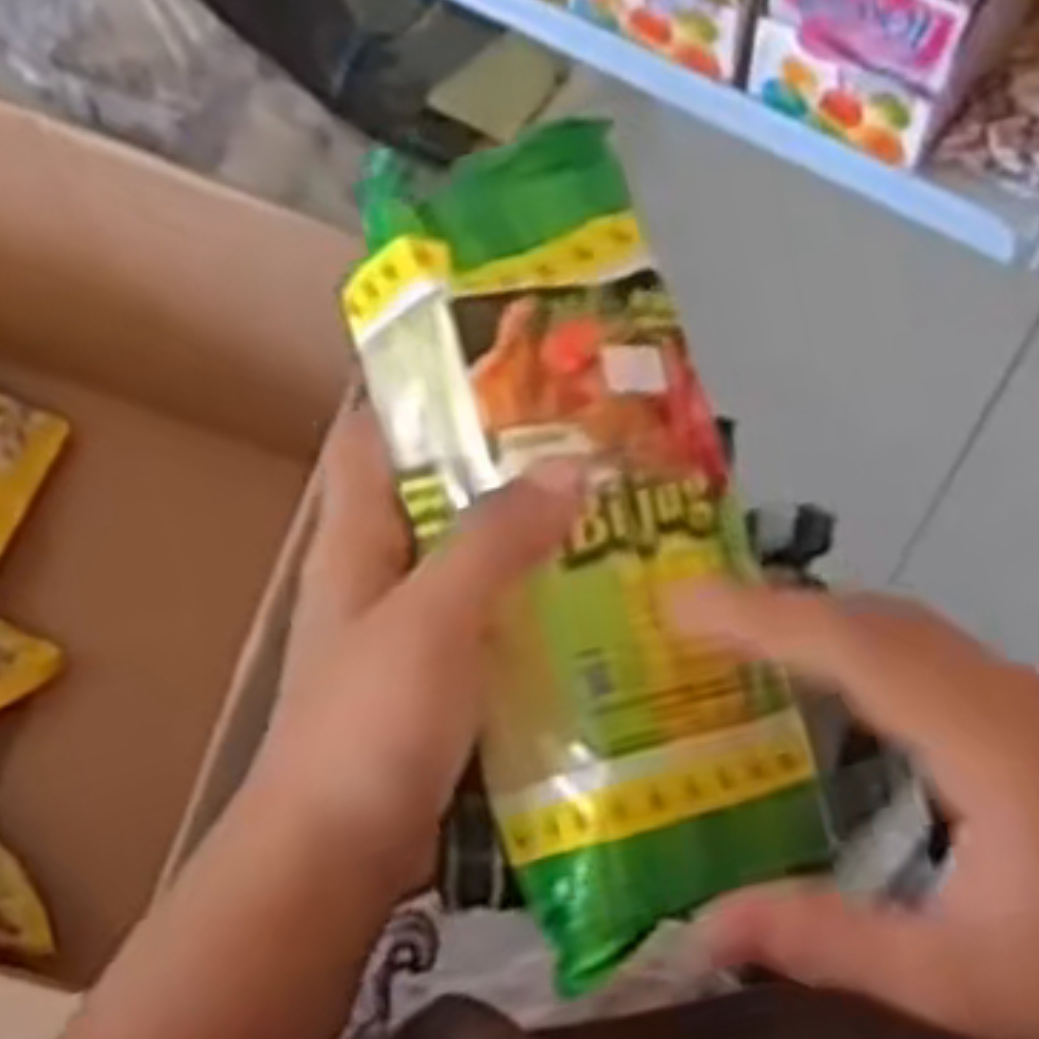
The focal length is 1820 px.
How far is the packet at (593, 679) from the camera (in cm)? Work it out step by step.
Edge pixels: (388, 155), (622, 964)
Actual size ≈ 21.4 cm
Apparent size = √((622 - 388)² + (964 - 155)²) = 842 px
Distance from the camera = focal length × actual size / apparent size = 1820 × 21.4 / 842 = 46.3 cm
